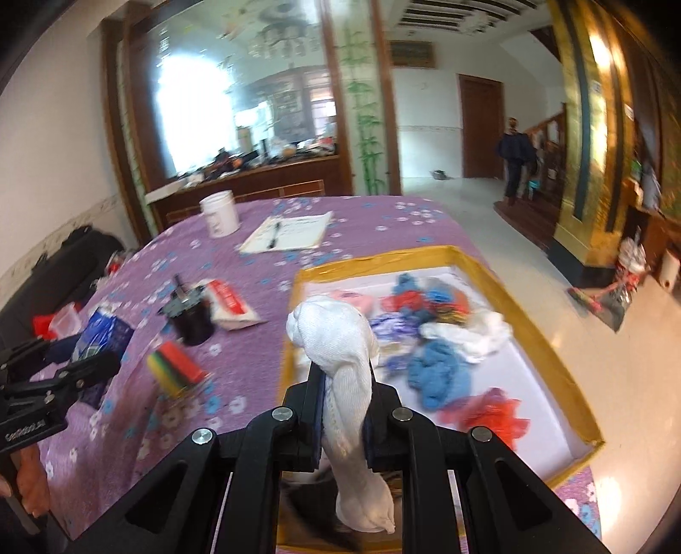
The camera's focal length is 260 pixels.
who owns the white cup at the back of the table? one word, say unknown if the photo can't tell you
Unknown
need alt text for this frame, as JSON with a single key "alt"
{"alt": "Black robot gripper holding a white cloth over a yellow-edged box of crumpled fabrics on a purple floral tablecloth"}
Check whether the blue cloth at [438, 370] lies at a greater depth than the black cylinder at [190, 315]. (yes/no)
no
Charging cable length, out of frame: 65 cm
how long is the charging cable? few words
65 cm
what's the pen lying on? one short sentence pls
The pen is lying on some paper on the table.
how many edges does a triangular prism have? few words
Nine edges
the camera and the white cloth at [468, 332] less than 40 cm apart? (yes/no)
yes
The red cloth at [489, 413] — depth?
approximately 14.9 cm
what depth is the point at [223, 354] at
approximately 28.9 cm
